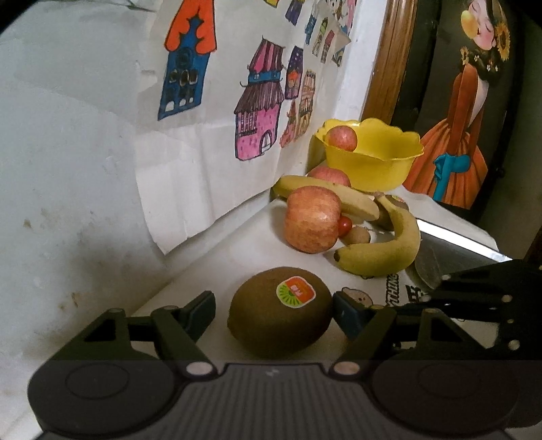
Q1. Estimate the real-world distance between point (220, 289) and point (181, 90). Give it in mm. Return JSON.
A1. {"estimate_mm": 140}

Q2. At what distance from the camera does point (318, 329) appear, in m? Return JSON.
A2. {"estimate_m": 0.130}

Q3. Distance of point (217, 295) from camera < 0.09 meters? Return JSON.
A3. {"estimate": false}

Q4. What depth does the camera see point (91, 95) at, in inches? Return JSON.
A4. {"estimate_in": 2.8}

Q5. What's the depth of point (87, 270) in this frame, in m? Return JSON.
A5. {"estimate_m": 0.105}

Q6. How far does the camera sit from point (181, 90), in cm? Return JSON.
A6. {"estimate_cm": 11.9}

